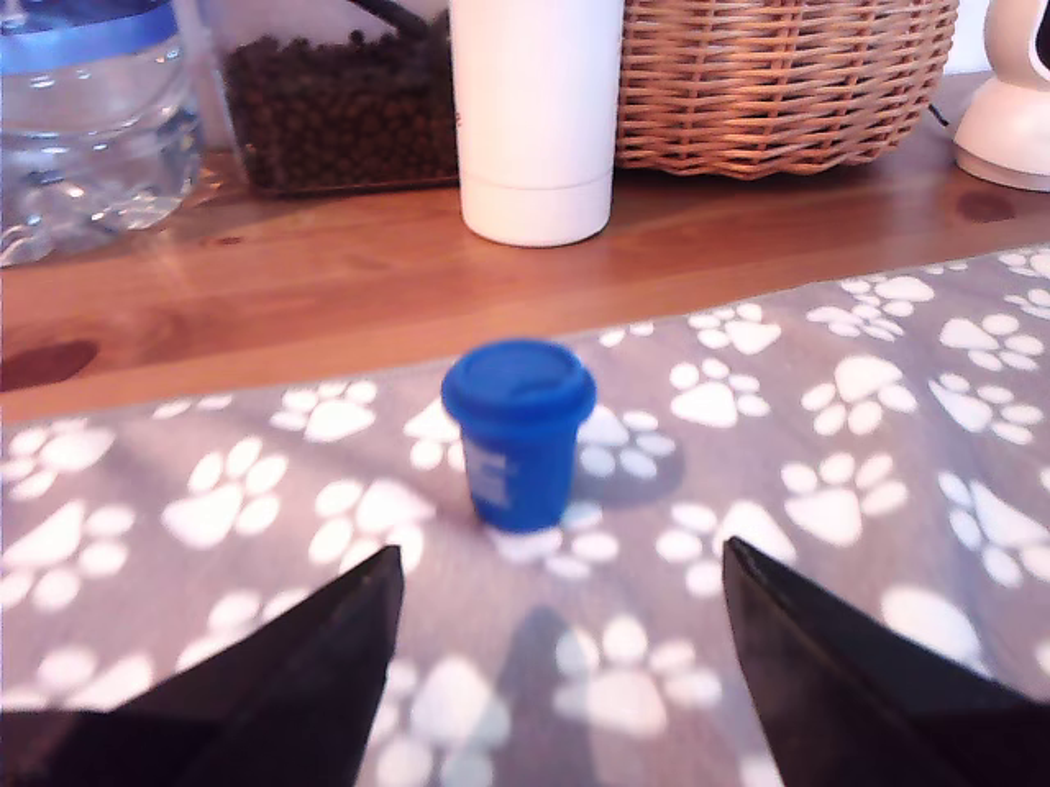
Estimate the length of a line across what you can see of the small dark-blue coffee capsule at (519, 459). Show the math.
Real size: about 4.7 cm
Edges: (519, 340), (519, 533)
Size in pixels = 533 - 340 = 193 px
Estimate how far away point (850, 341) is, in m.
0.237
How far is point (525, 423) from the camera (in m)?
0.156
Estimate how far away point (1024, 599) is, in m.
0.167
